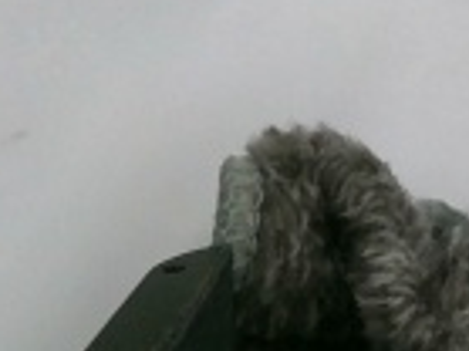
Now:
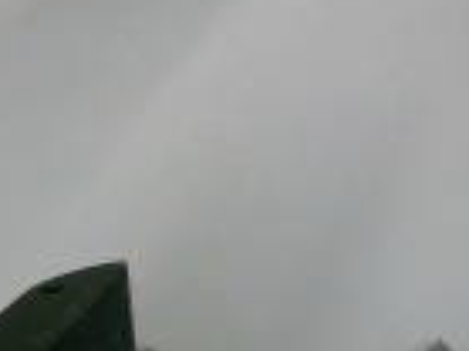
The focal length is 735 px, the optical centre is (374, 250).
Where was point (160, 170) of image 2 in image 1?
[262, 24]
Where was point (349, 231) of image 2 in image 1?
[442, 89]
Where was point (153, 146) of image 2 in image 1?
[255, 2]
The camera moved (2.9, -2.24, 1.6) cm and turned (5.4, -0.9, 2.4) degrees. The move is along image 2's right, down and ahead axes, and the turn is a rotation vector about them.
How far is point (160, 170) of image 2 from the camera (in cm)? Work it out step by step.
Same point in image 1: (262, 24)
Lens distortion: small
Corrected for the turn = (262, 24) rotated by (-5.4, 0.9, -2.4) degrees = (269, 103)
Shift in x = 269 - 160 = 109 px
Pixels from centre = 269 - 374 = -105 px
Depth = (focal length * move right - pixels from centre * move ahead) / shift = (735 * 2.9 - (-105) * 1.6) / 109 = (2131.5 - (-168)) / 109 = 2299.5 / 109 = 21.1 cm
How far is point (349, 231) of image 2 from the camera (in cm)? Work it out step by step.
Same point in image 1: (442, 89)
Lens distortion: small
Corrected for the turn = (442, 89) rotated by (-5.4, 0.9, -2.4) degrees = (447, 157)
Shift in x = 447 - 349 = 98 px
Pixels from centre = 447 - 374 = 73 px
Depth = (focal length * move right - pixels from centre * move ahead) / shift = (735 * 2.9 - 73 * 1.6) / 98 = (2131.5 - 116.8) / 98 = 2014.7 / 98 = 20.6 cm
